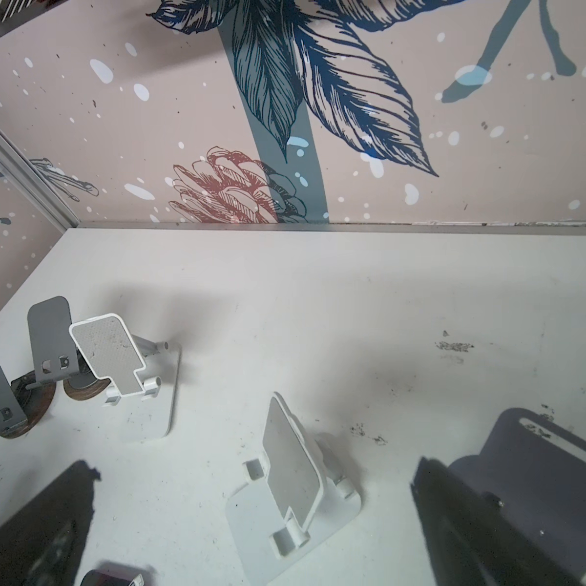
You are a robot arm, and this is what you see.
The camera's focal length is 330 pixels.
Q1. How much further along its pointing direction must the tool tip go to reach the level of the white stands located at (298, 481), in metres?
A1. About 0.073 metres

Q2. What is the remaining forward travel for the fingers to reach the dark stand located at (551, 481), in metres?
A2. About 0.052 metres

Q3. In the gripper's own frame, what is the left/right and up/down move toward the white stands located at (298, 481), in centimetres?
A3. Right by 2.5 centimetres, down by 10.6 centimetres

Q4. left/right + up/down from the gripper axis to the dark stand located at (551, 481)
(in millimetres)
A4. Right by 156 millimetres, down by 75 millimetres

